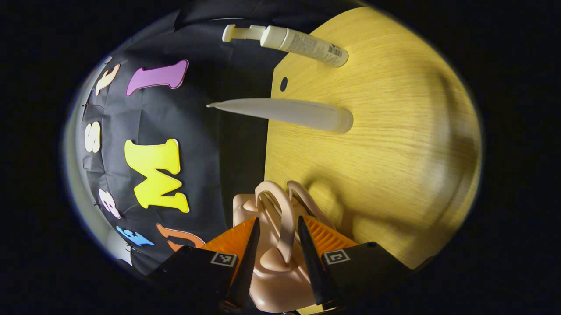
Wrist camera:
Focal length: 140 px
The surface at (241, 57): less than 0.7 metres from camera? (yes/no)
Yes.

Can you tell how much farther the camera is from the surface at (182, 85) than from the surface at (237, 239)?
Around 0.268 metres deeper.

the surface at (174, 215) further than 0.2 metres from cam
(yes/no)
Yes.

